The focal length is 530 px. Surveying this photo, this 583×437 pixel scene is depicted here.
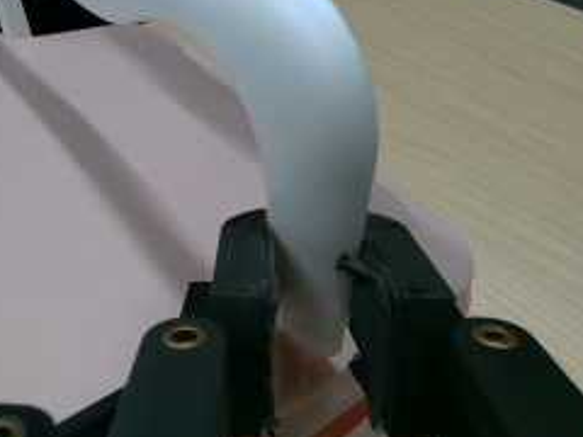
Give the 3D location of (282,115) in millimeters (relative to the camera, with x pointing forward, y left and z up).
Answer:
(78, 1, 15)

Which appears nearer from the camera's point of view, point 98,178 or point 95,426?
point 95,426

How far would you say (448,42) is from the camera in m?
0.48

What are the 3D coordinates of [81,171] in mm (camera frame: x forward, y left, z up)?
(160, 65, 15)

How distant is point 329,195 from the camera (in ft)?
0.27

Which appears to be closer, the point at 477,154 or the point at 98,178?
the point at 98,178

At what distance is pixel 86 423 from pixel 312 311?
0.156 feet

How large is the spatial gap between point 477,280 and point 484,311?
2.2 cm

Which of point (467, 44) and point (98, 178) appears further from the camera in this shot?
point (467, 44)

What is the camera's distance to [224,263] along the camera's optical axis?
0.267ft

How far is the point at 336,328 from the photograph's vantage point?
0.10m

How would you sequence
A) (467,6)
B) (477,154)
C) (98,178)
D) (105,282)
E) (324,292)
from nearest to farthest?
(324,292), (105,282), (98,178), (477,154), (467,6)

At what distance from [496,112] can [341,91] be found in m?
0.39

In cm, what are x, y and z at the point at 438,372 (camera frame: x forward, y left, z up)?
(7.6, -2.1, -2.2)

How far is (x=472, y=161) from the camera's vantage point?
392 millimetres

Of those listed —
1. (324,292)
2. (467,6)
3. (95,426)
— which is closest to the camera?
(95,426)

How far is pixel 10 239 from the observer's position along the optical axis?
12.6 centimetres

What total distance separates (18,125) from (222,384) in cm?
15.0

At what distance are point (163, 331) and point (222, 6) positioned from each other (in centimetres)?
4.6

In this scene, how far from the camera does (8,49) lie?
210 millimetres

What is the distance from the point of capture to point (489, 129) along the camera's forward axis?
41.1 centimetres

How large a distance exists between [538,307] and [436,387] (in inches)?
10.66

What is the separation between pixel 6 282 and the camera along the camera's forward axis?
0.11m
